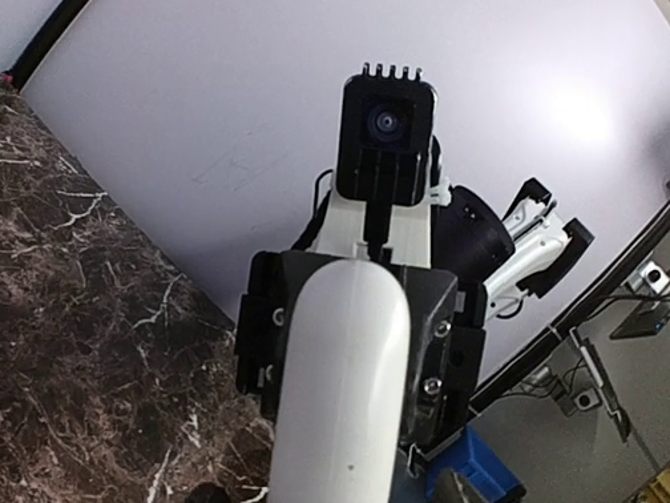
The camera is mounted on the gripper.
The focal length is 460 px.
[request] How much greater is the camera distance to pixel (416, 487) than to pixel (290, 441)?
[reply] Estimated 63.3 cm.
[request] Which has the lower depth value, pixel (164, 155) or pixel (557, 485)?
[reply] Should be pixel (164, 155).
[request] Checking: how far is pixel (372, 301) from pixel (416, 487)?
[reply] I'd say 75.6 cm.
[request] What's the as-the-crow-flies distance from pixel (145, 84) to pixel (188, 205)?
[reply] It's about 21.8 cm.
